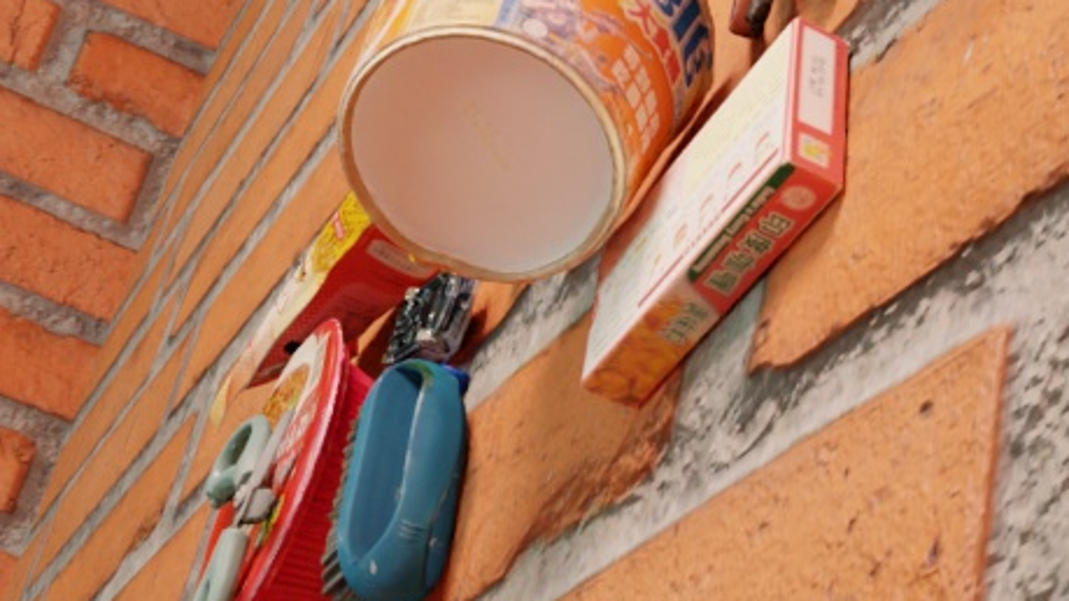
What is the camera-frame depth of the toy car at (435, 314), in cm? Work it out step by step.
Edge pixels: (391, 320), (472, 320)
Actual size parallel to the image plane ≈ 4.3 cm
Size in pixels = 472 - 391 = 81 px
Focal length ≈ 2140 px
Distance from the camera = focal length * actual size / size in pixels = 2140 * 4.3 / 81 = 113.6 cm
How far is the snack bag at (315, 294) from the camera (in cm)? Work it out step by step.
Edge pixels: (385, 237), (217, 421)
Actual size parallel to the image plane ≈ 14.9 cm
Size in pixels = sqrt((385 - 217)^2 + (421 - 237)^2) = 249 px
Distance from the camera = focal length * actual size / size in pixels = 2140 * 14.9 / 249 = 128.1 cm
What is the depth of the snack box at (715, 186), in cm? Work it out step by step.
Edge pixels: (849, 67), (582, 377)
Actual size parallel to the image plane ≈ 15.6 cm
Size in pixels = sqrt((849 - 582)^2 + (377 - 67)^2) = 409 px
Distance from the camera = focal length * actual size / size in pixels = 2140 * 15.6 / 409 = 81.6 cm
